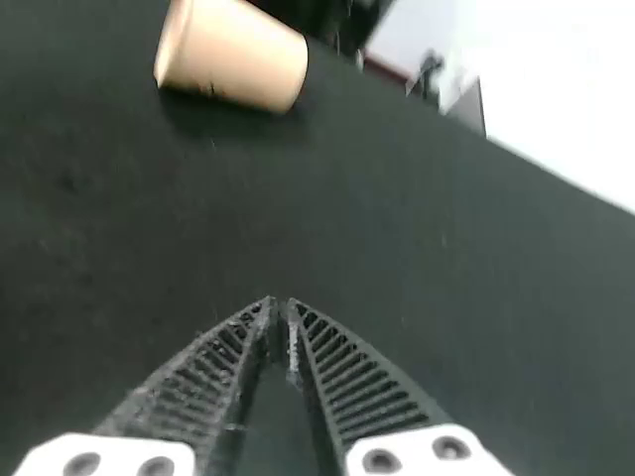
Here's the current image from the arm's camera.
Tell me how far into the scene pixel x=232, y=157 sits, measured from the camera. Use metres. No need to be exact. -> 0.30 metres
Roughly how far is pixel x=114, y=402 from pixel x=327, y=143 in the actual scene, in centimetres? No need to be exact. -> 22 centimetres
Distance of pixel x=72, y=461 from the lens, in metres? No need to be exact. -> 0.07 metres
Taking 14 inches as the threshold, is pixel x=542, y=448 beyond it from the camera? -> No
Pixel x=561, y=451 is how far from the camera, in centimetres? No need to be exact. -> 28 centimetres
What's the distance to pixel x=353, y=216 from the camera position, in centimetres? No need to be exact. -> 31 centimetres
